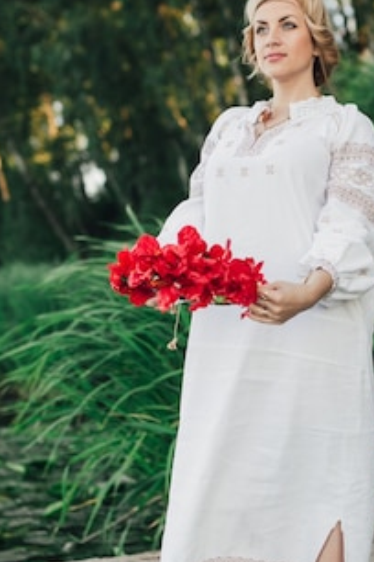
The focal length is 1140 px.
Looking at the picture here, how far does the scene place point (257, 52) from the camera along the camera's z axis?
2675 millimetres

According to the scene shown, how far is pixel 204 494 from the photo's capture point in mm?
2511

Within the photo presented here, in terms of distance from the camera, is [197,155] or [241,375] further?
[197,155]

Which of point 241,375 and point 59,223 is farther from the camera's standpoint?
point 59,223

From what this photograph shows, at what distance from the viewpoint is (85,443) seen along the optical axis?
5.20 metres

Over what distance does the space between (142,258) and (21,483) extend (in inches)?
171

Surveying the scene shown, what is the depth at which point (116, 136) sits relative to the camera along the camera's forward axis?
752 inches

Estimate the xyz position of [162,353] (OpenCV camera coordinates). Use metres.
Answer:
(-0.10, 0.29, 4.59)

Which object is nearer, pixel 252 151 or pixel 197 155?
pixel 252 151

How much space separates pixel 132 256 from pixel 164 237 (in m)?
0.43

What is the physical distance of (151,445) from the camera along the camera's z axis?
4.58 meters

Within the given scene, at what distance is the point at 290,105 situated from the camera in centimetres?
266

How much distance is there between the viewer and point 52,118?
22.9 metres

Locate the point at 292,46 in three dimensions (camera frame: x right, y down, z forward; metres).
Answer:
(0.24, -0.54, 2.62)

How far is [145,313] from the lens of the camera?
186 inches

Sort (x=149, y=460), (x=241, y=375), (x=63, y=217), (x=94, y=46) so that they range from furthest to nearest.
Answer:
1. (x=63, y=217)
2. (x=94, y=46)
3. (x=149, y=460)
4. (x=241, y=375)

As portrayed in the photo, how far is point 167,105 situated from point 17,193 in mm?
4124

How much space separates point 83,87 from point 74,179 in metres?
3.46

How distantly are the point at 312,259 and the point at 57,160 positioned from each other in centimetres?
1945

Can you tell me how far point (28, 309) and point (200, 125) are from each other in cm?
874

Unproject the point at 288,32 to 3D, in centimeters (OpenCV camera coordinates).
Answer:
(24, -58, 262)

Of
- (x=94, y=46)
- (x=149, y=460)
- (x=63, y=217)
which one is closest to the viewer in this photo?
(x=149, y=460)

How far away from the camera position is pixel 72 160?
21344 mm
